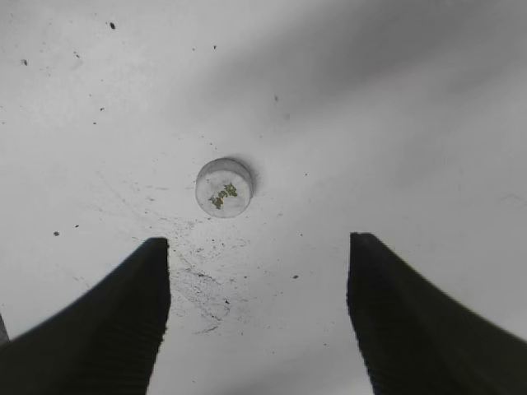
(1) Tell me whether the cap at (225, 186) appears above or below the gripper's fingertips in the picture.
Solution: Above.
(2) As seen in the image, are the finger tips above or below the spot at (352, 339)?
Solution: Above.
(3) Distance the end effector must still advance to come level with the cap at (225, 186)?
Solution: 8.3 centimeters.
